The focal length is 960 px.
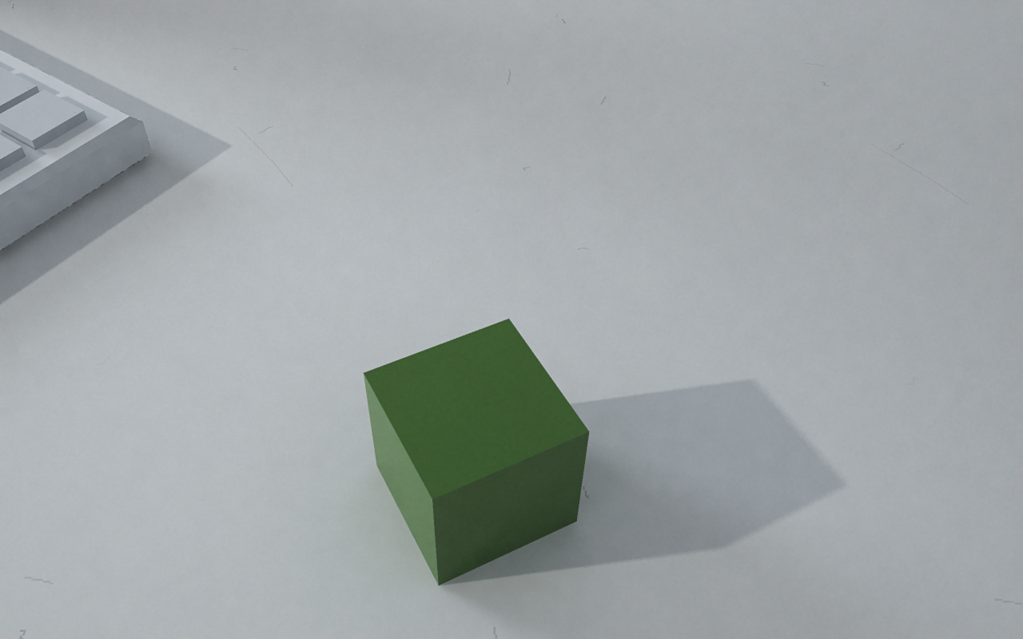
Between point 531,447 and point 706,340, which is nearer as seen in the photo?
point 531,447

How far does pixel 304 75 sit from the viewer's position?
0.955ft

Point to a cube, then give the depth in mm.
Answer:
(476,447), 164 mm

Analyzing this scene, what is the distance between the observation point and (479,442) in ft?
0.54

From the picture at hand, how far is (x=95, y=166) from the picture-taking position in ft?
0.81

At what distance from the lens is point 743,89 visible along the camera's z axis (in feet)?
0.96

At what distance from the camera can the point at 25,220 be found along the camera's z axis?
23.6cm

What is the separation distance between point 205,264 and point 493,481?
0.362ft

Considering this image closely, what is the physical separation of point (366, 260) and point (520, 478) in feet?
0.30

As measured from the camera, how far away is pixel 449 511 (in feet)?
0.53

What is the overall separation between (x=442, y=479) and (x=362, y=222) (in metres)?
0.10

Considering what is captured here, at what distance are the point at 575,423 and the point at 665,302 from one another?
7.1 cm

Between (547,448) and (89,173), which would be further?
(89,173)

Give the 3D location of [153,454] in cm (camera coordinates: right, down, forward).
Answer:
(-7.4, 2.8, 19.7)

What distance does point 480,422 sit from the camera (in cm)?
16.7

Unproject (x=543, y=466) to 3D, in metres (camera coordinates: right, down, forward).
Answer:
(0.006, 0.026, 0.167)

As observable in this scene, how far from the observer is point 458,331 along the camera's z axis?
8.73 inches

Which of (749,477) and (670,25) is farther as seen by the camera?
(670,25)
